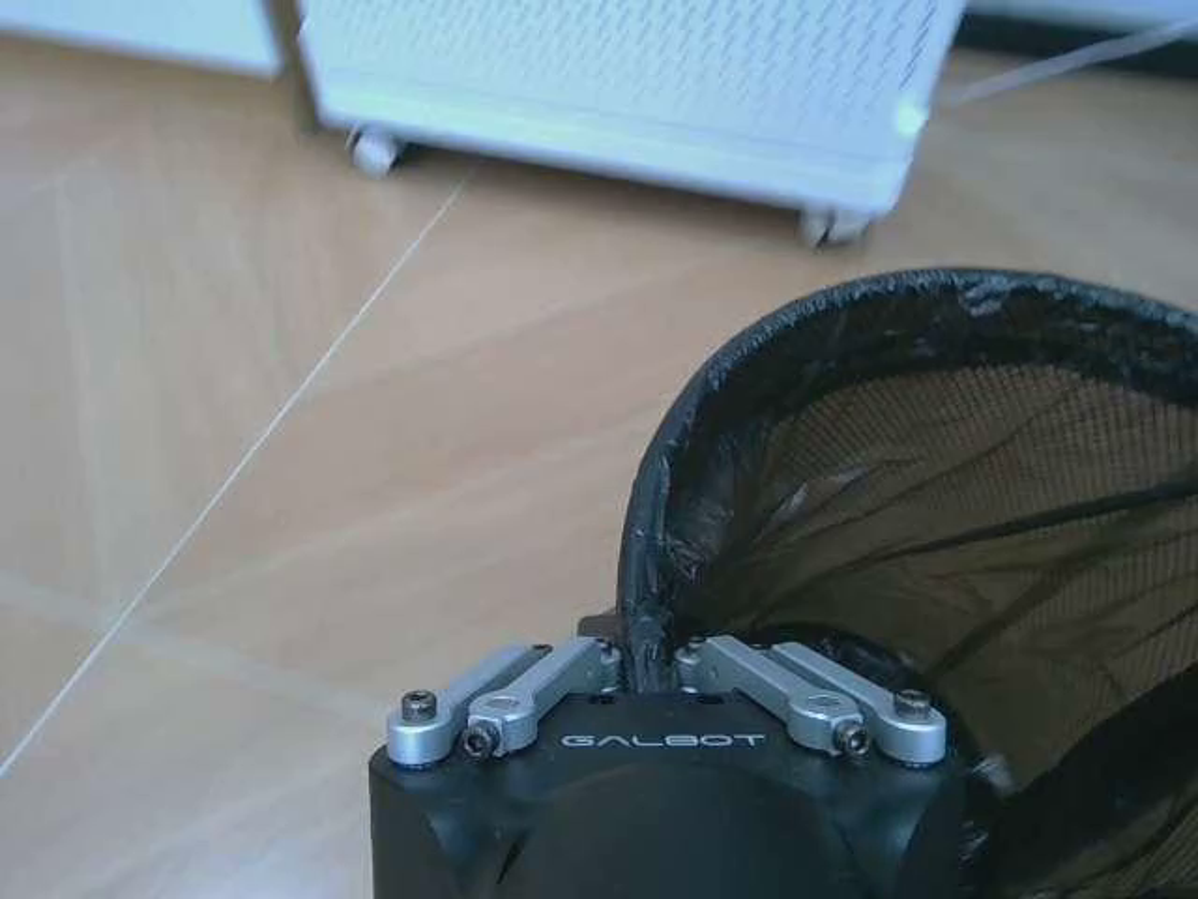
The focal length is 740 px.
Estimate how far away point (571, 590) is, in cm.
47.1
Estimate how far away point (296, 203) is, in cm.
72.5
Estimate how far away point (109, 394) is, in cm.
56.4
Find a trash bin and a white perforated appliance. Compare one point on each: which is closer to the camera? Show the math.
Trash bin: pixel (925, 476), depth ≈ 24.8 cm
White perforated appliance: pixel (768, 102), depth ≈ 58.6 cm
Compare the depths: 24.8 < 58.6
Closer to the camera: trash bin
